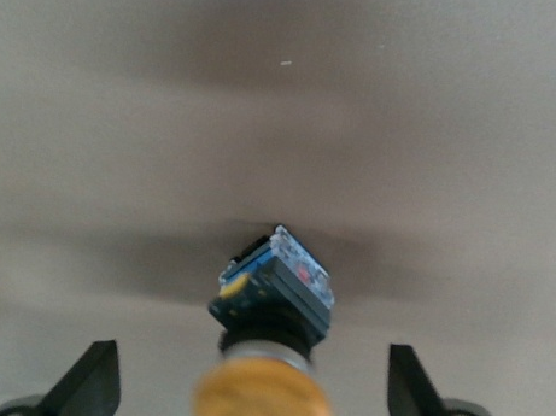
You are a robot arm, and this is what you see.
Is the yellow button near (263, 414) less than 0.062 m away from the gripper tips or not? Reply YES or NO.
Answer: YES
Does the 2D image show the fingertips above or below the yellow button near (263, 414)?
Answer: above
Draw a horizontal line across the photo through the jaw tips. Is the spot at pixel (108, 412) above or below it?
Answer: below
